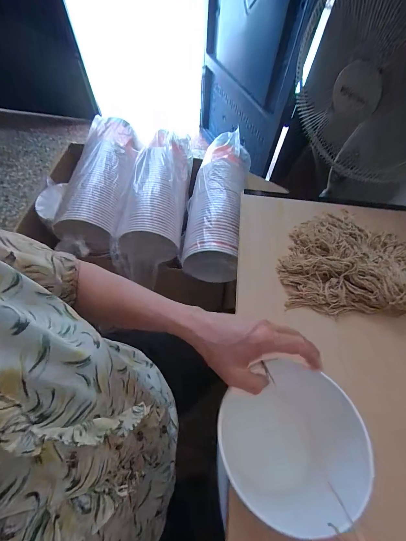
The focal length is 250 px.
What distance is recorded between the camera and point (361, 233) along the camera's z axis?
559 millimetres

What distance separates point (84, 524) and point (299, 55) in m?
1.335

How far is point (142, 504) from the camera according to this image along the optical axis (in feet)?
1.122

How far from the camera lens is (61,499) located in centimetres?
17.9

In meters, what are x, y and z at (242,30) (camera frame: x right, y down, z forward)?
(0.226, -1.380, 1.410)

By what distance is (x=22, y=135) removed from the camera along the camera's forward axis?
1699mm

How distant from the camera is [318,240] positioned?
21.46 inches

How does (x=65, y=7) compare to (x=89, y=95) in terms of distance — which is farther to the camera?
(x=89, y=95)

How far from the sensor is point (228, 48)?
1638 millimetres

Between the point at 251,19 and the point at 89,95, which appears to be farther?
the point at 89,95

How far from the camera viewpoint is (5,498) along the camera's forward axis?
154mm

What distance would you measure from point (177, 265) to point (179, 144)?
0.403 meters

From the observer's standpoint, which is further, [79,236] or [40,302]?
[79,236]

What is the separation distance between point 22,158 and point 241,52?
1697 millimetres

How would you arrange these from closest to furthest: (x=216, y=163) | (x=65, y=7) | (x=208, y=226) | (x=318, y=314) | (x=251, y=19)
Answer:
(x=318, y=314)
(x=208, y=226)
(x=216, y=163)
(x=65, y=7)
(x=251, y=19)

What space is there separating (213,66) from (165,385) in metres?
2.168

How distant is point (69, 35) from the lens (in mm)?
1173

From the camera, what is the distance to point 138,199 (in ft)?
2.260

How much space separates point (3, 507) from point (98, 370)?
0.102 m

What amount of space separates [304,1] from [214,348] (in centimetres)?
117.9

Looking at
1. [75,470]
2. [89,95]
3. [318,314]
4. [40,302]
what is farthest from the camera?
[89,95]

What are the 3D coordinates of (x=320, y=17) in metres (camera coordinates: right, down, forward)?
(0.410, -0.882, 0.855)

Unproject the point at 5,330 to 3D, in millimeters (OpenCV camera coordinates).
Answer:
(-143, 44, 177)
